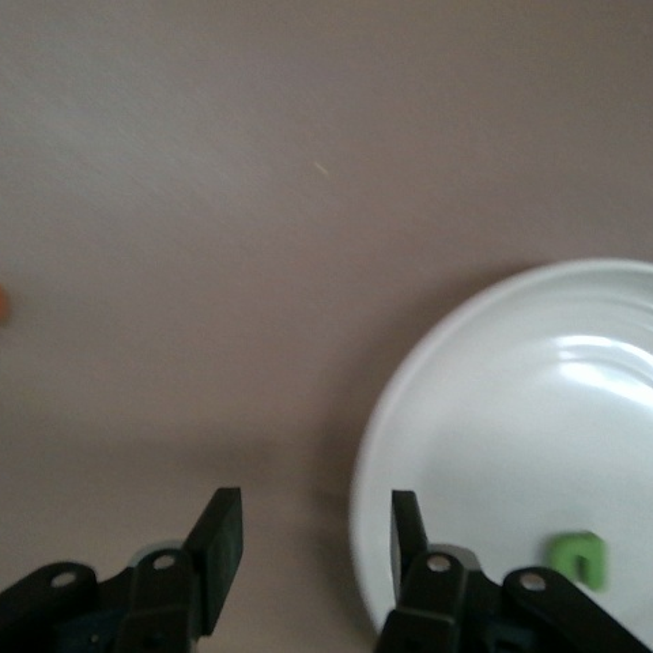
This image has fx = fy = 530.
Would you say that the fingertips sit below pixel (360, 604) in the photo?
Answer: No
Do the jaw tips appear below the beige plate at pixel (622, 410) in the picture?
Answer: Yes
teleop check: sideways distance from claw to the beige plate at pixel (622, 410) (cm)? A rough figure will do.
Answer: 13 centimeters right
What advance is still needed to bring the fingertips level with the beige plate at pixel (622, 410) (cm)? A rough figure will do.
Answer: About 6 centimeters
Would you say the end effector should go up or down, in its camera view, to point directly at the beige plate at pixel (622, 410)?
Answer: Up
